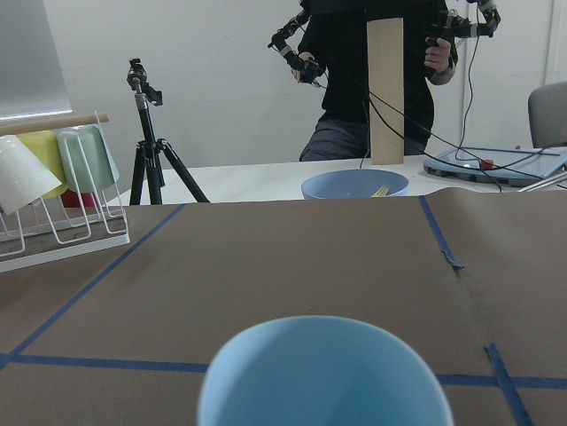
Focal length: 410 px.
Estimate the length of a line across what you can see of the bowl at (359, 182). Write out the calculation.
Physical size ≈ 19.6 cm
Edges: (301, 185), (408, 182)
Apparent size = √((408 - 301)² + (185 - 182)²) = 107 px
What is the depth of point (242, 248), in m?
0.529
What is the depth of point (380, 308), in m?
0.379
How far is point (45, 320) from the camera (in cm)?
41.3
